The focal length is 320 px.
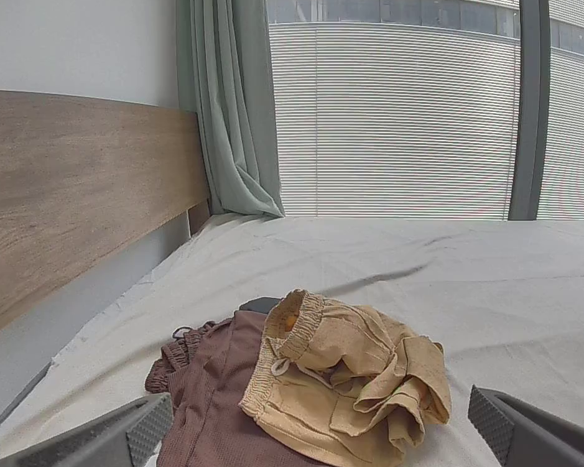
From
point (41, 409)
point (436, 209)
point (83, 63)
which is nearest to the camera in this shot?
point (41, 409)

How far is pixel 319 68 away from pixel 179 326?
48.98 inches

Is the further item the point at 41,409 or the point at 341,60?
the point at 341,60

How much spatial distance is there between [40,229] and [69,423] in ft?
1.187

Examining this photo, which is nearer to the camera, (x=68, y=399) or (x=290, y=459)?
(x=290, y=459)

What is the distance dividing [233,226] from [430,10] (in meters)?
1.362

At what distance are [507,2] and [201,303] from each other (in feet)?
6.364

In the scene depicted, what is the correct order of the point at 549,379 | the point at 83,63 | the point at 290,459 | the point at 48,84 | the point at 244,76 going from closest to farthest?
the point at 290,459, the point at 549,379, the point at 48,84, the point at 83,63, the point at 244,76

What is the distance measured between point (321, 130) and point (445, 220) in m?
0.703

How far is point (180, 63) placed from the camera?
126.1 cm

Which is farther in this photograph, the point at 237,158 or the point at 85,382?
the point at 237,158

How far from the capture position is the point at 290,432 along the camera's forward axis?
1.109 ft

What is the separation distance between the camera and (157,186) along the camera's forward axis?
101.6 cm

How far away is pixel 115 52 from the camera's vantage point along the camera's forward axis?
82.7cm

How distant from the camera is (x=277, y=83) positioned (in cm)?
138.0

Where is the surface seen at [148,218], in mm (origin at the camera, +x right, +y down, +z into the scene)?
(-441, -46, 947)

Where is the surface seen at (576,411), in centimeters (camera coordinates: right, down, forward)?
(43.0, 27.5, 34.3)

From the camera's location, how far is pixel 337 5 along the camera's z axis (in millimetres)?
1281

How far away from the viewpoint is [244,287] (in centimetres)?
78.5

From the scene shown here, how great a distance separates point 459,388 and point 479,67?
1.530 metres

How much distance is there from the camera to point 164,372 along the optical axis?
1.535 feet

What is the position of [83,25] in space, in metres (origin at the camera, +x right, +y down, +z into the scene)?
(-0.543, -0.532, 0.661)

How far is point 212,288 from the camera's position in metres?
0.778
